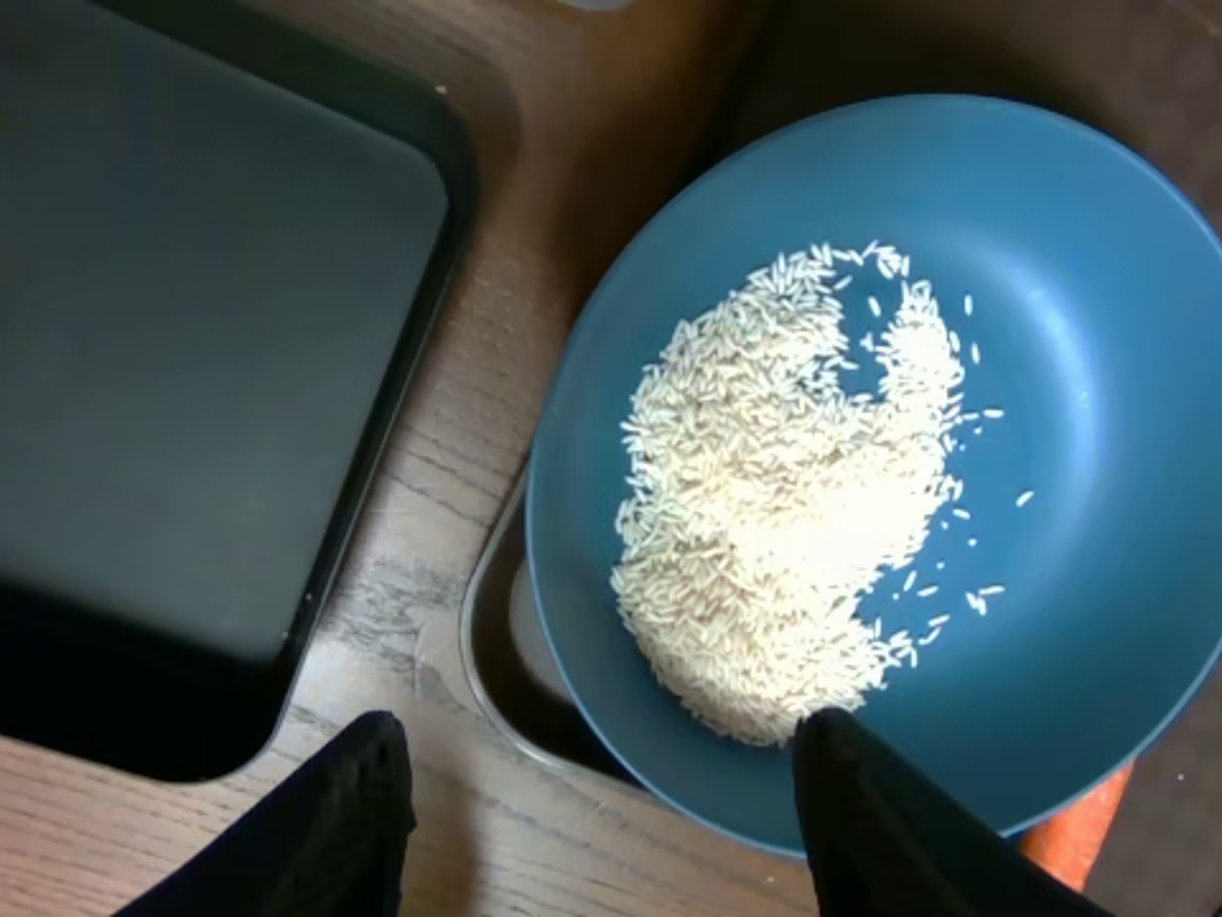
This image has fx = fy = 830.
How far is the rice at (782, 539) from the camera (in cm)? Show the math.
Physical span ≈ 14.8 cm
Edges: (769, 741), (803, 250)
Span in pixels = √((803 − 769)² + (741 − 250)²) = 492 px
Depth = focal length × physical span / span in pixels = 830 × 14.8 / 492 = 25.0 cm
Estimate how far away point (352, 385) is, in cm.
23.5
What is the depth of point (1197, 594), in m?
0.230
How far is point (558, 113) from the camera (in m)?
0.229
